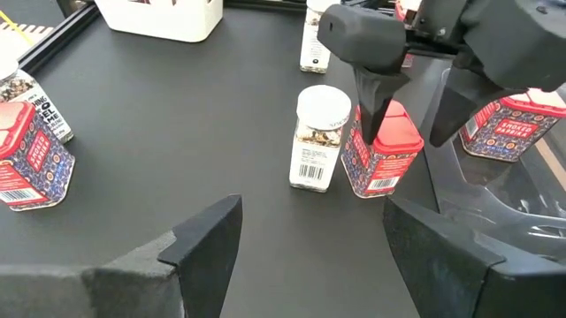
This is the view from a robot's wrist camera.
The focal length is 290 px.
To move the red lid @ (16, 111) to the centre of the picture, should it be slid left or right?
right
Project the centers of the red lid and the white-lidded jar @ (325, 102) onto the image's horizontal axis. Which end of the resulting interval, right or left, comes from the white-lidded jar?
right
